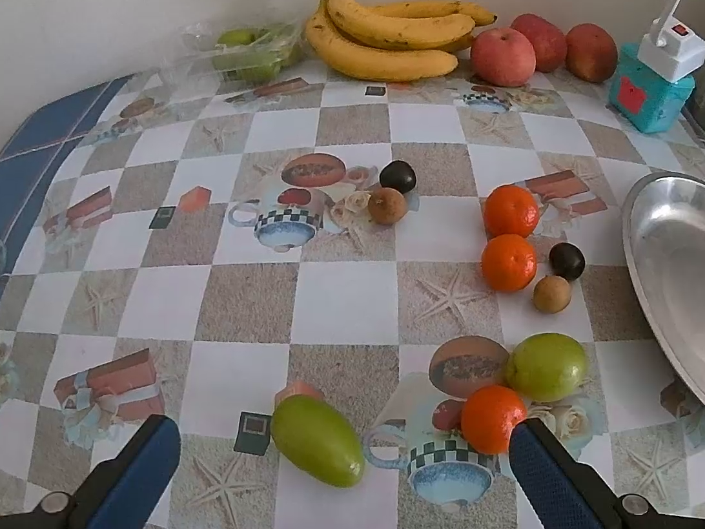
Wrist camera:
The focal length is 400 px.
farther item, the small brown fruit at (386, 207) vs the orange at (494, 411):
small brown fruit
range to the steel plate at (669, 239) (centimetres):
25.5
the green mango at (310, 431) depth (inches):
7.4
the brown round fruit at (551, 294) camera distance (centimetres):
22.3
